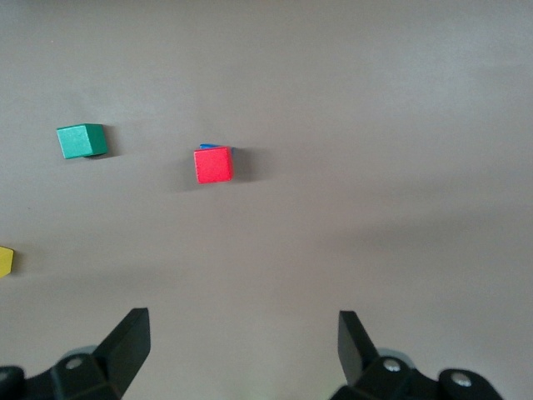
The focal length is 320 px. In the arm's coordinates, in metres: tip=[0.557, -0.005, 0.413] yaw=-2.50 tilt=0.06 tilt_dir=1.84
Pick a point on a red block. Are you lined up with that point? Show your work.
Red block: pixel (213, 163)
Spot straight below the gripper: (265, 194)
Offset right in the image ≈ -0.075 m
Offset up in the image ≈ 0.061 m
Image right, in the arm's axes = (cos(yaw), sin(yaw)) = (cos(-2.50), sin(-2.50)) = (-0.801, -0.598)
Image up, in the arm's axes = (-sin(yaw), cos(yaw)) = (0.598, -0.801)
Move = offset right × image right + offset up × image up = -0.075 × (-0.801, -0.598) + 0.061 × (0.598, -0.801) = (0.097, -0.004) m
Target = tip + move = (0.557, -0.005) + (0.097, -0.004) = (0.654, -0.009) m
Length of the move = √(0.097² + (-0.004)²) = 0.097 m
Lined up (within 0.02 m)? 0.097 ≥ 0.02, so no
